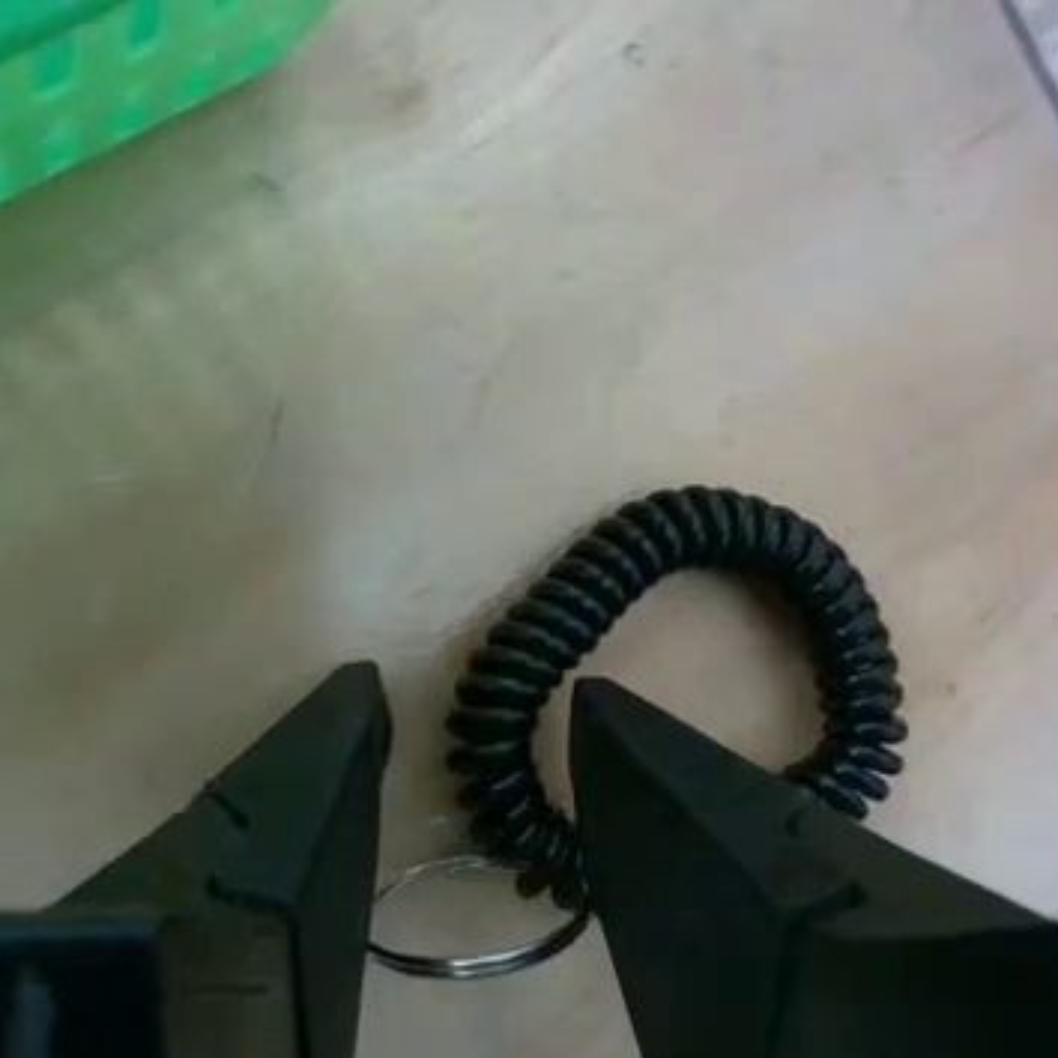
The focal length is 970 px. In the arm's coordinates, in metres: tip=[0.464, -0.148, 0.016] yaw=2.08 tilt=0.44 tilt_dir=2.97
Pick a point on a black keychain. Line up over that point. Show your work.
Black keychain: pixel (697, 673)
Where the gripper would land: (480, 715)
Offset right in the image ≈ 0.025 m
Offset up in the image ≈ 0.004 m
Image right, in the arm's axes = (cos(yaw), sin(yaw)) = (cos(2.08), sin(2.08)) = (-0.487, 0.873)
Image up, in the arm's axes = (-sin(yaw), cos(yaw)) = (-0.873, -0.487)
Move = offset right × image right + offset up × image up = 0.025 × (-0.487, 0.873) + 0.004 × (-0.873, -0.487) = (-0.016, 0.020) m
New position = tip + move = (0.464, -0.148) + (-0.016, 0.020) = (0.448, -0.128) m
Distance to move = √((-0.016)² + 0.020²) = 0.026 m
Lined up before the move (within 0.02 m)? 0.026 ≥ 0.02, so no
